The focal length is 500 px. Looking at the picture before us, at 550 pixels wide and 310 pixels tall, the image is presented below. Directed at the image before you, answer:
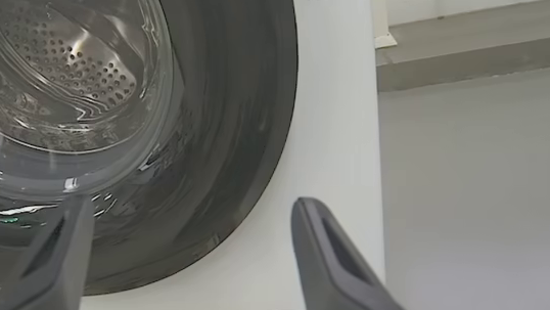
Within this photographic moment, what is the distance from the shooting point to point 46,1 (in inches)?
15.70

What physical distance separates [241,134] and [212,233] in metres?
0.097

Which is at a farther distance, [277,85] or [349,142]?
[349,142]

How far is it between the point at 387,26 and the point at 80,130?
94.7 cm

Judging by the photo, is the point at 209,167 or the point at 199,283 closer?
the point at 209,167

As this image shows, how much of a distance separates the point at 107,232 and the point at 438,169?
651mm

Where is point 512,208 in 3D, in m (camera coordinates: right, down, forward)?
(0.343, 0.077, 0.833)

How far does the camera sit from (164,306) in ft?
1.756

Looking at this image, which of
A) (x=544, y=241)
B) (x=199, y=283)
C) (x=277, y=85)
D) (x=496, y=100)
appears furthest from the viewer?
(x=496, y=100)

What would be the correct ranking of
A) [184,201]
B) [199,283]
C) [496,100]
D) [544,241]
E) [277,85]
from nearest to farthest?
1. [277,85]
2. [184,201]
3. [199,283]
4. [544,241]
5. [496,100]

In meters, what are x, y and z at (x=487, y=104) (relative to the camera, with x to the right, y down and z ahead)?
(0.411, -0.100, 1.102)

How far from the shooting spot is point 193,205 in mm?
421

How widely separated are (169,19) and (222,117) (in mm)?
83

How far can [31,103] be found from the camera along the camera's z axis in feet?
1.499

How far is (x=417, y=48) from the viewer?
121.0cm

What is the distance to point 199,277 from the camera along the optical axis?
0.516m

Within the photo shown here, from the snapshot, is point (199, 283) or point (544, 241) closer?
point (199, 283)

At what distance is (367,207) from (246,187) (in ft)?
0.399

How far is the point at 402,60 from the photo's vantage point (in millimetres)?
1173

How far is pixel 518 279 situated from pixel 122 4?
598 millimetres

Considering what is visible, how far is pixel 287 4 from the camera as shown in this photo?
339 millimetres

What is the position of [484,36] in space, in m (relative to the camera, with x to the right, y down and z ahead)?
(0.449, -0.261, 1.207)

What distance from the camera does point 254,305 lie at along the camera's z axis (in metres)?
0.536
